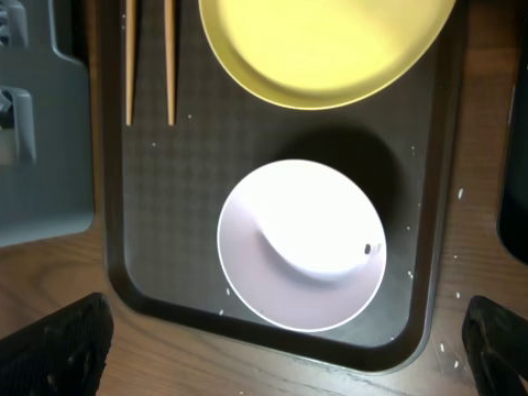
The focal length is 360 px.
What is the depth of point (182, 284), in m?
0.34
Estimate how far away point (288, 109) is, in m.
0.28
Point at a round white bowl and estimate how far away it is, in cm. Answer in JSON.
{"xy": [303, 248], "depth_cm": 28.9}
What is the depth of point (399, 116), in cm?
25.3
